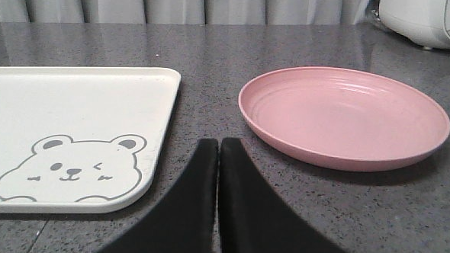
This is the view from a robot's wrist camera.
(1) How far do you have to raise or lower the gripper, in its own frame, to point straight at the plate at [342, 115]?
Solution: Down: 11.6 cm.
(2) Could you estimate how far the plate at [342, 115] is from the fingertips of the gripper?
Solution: About 30.8 cm.
